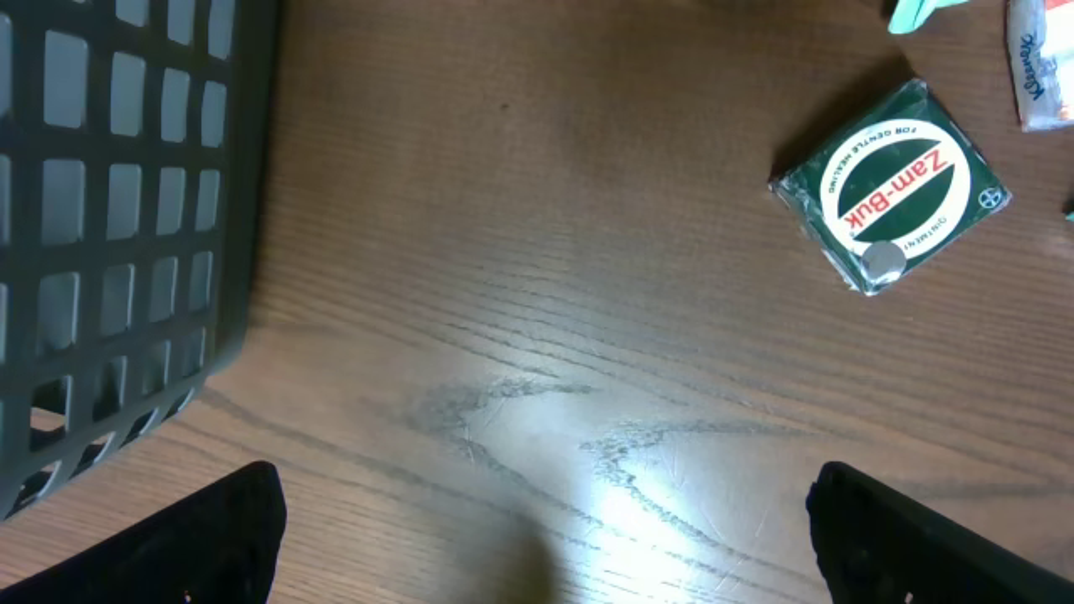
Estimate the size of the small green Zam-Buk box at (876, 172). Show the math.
Physical size ≈ 6.1 cm
Edges: (845, 130), (936, 251)
Size in the image = sqrt((936 - 845)^2 + (251 - 130)^2) = 151 px
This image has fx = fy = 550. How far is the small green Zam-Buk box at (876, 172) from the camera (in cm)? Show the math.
Depth = focal length * physical size / size in the image = 550 * 6.1 / 151 = 22.2 cm
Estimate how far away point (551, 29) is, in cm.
25.0
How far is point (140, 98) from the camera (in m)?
0.186
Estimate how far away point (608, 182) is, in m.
0.257
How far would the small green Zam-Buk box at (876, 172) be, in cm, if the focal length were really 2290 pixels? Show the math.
Depth = focal length * physical size / size in the image = 2290 * 6.1 / 151 = 92.5 cm
